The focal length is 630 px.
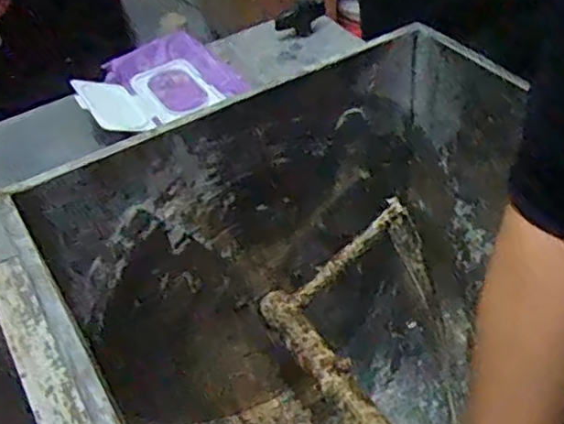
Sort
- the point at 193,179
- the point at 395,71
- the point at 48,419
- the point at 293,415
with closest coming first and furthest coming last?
the point at 48,419
the point at 193,179
the point at 395,71
the point at 293,415

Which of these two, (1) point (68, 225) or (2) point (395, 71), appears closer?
(1) point (68, 225)

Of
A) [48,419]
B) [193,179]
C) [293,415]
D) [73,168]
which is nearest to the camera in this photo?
[48,419]

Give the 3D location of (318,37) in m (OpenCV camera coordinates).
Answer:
(0.037, -0.180, 0.658)

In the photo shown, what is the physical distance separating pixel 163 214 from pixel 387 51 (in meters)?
0.235

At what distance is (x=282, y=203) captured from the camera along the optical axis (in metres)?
0.580

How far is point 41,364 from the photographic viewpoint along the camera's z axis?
0.403 metres

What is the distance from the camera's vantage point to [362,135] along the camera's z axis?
0.581 meters

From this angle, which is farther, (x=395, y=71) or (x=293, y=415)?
(x=293, y=415)

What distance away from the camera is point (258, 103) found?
50.1 centimetres

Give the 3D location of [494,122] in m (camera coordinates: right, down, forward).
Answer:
(0.171, -0.072, 0.509)

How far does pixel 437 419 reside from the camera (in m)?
0.694

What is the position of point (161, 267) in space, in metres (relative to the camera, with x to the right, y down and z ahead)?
(-0.103, 0.048, 0.544)

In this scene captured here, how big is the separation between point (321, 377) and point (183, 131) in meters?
0.264

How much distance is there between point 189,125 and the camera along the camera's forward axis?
1.559ft

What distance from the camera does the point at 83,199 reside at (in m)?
0.462

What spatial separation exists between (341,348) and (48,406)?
1.419 feet

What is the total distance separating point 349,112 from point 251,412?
0.386m

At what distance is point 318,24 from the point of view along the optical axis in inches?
26.19

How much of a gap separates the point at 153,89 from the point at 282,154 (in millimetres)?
133

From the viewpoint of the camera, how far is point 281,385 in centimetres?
75.5

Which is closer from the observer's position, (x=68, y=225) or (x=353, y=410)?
(x=68, y=225)

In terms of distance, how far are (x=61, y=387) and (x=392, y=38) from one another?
1.234 ft
